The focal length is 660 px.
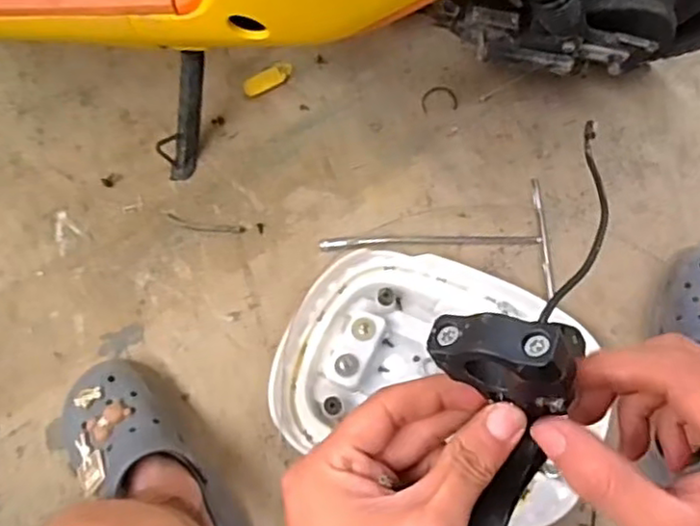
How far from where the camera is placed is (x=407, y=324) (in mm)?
781

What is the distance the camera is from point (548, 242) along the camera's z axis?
0.807m

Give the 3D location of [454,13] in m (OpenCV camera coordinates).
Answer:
(0.115, -0.265, 0.705)

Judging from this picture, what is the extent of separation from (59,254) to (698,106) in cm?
85.7

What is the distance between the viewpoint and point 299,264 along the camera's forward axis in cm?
82.2

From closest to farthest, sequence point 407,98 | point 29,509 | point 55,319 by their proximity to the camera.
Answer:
point 29,509
point 55,319
point 407,98

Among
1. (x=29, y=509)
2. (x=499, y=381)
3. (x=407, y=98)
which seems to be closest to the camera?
(x=499, y=381)

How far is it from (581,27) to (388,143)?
30.6cm

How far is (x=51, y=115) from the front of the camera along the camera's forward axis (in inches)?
37.32

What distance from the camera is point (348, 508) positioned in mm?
243

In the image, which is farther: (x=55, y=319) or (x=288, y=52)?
(x=288, y=52)

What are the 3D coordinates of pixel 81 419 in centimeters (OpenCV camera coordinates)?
(-26.9, 16.1, 70.8)

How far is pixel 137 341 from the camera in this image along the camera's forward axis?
80.2cm

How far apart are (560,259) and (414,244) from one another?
0.600 feet

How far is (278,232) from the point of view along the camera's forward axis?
84.4 centimetres

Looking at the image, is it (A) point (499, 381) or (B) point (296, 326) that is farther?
(B) point (296, 326)

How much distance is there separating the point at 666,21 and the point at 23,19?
682 millimetres

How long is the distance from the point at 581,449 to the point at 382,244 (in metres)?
0.606

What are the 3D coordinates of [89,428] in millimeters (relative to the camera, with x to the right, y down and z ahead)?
(-259, 168, 699)

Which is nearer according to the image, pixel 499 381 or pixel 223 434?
pixel 499 381

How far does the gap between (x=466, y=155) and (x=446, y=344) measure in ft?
2.185

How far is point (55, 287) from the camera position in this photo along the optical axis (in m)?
0.838

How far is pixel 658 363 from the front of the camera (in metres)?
0.224
